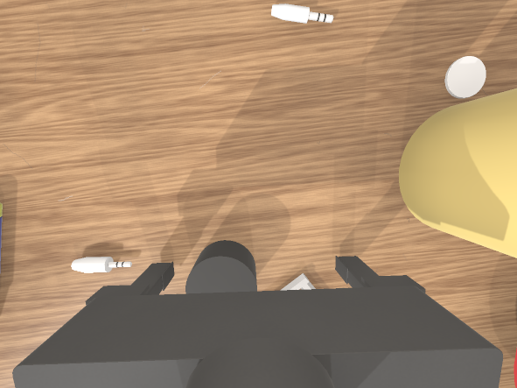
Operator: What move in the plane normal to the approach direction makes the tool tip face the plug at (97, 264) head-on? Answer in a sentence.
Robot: The lateral and vertical move bringing the gripper in line with the plug at (97, 264) is 98 millimetres to the left and 3 millimetres up.
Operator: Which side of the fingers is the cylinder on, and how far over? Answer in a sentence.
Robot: With respect to the gripper tips, the lateral displacement of the cylinder is 18 millimetres to the left.
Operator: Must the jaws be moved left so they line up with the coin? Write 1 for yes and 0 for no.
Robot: 0
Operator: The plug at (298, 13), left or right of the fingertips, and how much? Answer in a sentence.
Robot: Centering the tool tip on the plug at (298, 13) calls for a sideways translation of 24 millimetres to the right.
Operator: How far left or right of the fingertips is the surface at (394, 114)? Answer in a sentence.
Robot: For the fingers to line up with the surface at (394, 114), the hand should shift 85 millimetres to the right.
